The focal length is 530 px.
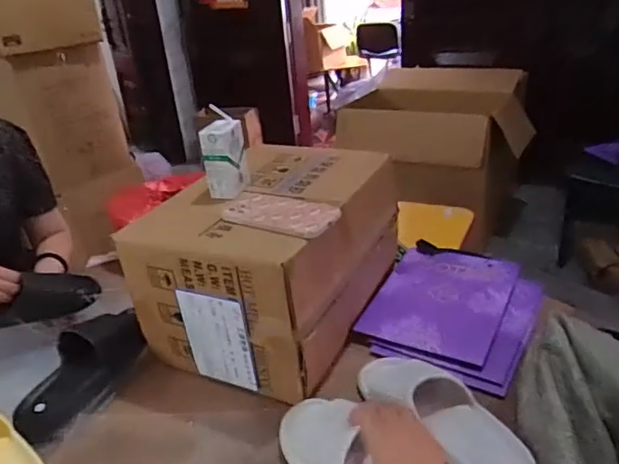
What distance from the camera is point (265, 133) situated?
110.26 inches

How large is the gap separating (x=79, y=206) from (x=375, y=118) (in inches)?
43.33

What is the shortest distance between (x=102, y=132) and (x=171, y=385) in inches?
52.22

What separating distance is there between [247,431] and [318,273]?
0.230 m

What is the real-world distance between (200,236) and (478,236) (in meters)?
1.352

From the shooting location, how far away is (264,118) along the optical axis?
2.817m

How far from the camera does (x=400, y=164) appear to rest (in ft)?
6.344

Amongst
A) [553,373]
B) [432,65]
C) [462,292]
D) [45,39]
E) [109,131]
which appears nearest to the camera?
[553,373]

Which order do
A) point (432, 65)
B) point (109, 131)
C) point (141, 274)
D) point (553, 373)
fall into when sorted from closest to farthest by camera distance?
point (553, 373) < point (141, 274) < point (109, 131) < point (432, 65)

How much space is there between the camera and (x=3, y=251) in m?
1.060

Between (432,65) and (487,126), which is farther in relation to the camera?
(432,65)

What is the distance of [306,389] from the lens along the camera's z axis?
72.3 cm

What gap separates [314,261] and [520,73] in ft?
5.692

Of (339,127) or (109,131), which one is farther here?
(339,127)

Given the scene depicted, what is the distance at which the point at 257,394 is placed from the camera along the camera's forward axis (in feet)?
2.487

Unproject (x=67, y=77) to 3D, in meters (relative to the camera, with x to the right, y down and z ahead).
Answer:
(-0.782, -0.501, 1.720)

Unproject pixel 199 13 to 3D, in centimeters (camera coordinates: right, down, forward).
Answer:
(-56.3, -111.5, 272.0)

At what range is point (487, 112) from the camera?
1777 millimetres

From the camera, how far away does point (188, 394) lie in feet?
2.491

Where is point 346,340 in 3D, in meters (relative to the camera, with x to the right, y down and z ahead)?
(0.058, 0.170, 0.830)

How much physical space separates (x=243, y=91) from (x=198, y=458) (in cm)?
238.0

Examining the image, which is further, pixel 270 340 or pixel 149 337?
pixel 149 337

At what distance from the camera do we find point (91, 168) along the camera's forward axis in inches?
73.04
